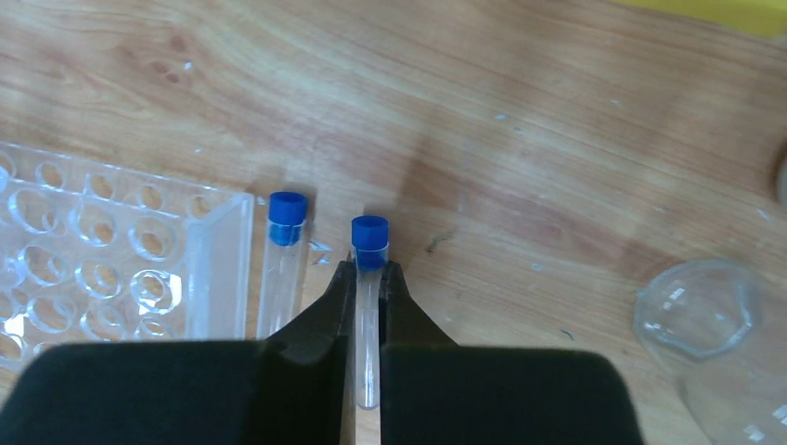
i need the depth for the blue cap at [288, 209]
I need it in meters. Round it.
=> Looks like 0.14 meters.
